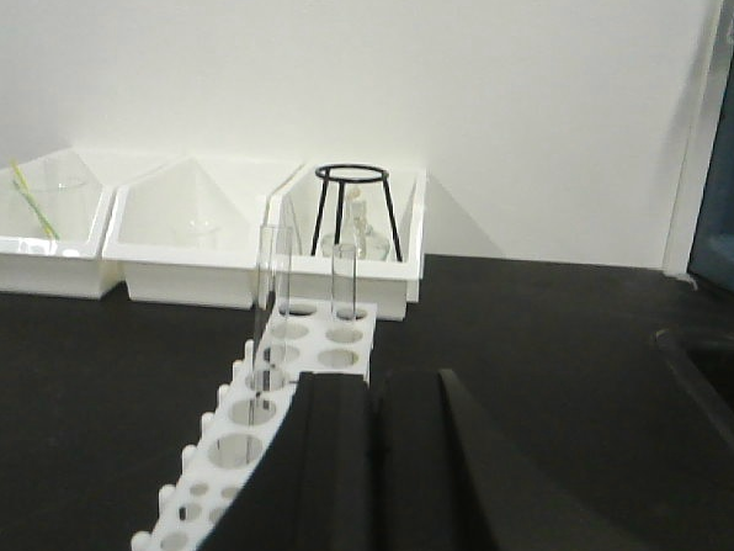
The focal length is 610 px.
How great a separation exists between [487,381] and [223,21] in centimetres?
52.9

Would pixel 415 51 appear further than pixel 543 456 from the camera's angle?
Yes

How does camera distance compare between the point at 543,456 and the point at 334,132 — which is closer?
the point at 543,456

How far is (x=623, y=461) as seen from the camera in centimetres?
42.3

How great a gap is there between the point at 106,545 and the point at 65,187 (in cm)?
45.7

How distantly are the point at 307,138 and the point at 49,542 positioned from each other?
547 millimetres

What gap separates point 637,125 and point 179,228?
56.4cm

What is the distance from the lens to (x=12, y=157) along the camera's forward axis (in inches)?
32.33

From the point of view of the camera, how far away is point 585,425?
460 mm

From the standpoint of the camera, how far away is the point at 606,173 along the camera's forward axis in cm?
75.2

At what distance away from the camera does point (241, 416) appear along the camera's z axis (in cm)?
29.5

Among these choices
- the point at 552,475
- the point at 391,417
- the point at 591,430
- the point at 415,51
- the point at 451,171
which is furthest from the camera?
the point at 451,171

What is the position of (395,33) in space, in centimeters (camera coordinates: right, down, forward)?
(3.4, -28.9, 71.8)

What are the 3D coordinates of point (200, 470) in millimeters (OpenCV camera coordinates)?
(-69, 80, 257)

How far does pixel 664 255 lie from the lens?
0.78 metres

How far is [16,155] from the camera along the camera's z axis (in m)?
0.82

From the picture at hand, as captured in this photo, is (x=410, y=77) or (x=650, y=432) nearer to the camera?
(x=650, y=432)

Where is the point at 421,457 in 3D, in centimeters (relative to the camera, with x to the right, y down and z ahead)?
(0.8, 2.6, 9.0)

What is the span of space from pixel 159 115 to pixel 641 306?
24.59 inches

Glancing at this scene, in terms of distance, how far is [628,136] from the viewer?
0.73m

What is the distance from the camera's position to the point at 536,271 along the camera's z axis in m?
0.76

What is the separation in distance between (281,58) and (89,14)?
24.1cm

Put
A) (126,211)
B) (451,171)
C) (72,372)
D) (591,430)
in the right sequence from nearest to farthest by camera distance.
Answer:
(591,430) → (72,372) → (126,211) → (451,171)
